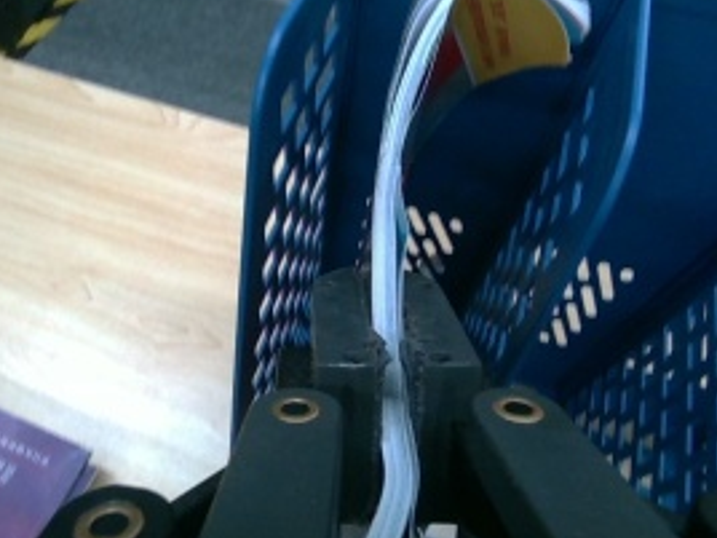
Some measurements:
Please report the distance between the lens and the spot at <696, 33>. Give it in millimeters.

179 mm from the camera.

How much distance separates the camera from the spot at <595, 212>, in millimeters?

The depth is 140 mm.

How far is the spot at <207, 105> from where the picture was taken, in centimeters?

I'd estimate 131.0 cm.

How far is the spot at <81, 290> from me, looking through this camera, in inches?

The camera is 15.6 in from the spot at <81, 290>.

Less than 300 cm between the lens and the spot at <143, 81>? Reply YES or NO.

YES

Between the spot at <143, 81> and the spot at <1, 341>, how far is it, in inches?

I get 43.8 in.

